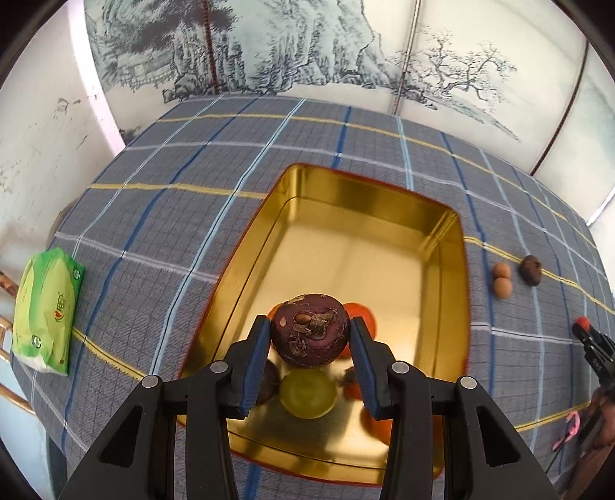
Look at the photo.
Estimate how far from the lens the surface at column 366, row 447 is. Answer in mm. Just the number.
134
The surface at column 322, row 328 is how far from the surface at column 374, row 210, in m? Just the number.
0.168
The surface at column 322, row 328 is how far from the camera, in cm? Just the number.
10.7
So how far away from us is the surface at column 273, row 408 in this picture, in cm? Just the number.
14.9
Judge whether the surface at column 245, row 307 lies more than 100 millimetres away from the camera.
Yes.
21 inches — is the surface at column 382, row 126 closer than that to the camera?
Yes.
